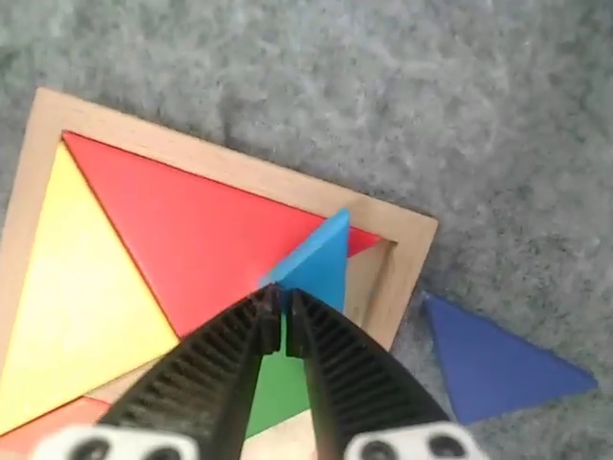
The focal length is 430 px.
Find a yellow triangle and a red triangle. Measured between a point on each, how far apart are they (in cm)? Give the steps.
Yellow triangle: pixel (77, 325), depth ≈ 13.2 cm
Red triangle: pixel (192, 240), depth ≈ 12.9 cm
Difference across the image ≈ 4.4 cm
Depth difference = 13.2 - 12.9 = 0.3 cm
Straight-line distance = √(difference across the image² + depth difference²) = √(4.4² + 0.3²) = 4.4 cm
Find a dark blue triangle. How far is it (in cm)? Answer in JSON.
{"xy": [498, 369], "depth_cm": 14.3}
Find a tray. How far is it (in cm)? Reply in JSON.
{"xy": [239, 172], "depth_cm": 12.5}
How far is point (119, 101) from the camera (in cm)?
13.1
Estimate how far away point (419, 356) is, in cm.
14.7
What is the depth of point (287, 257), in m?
0.13
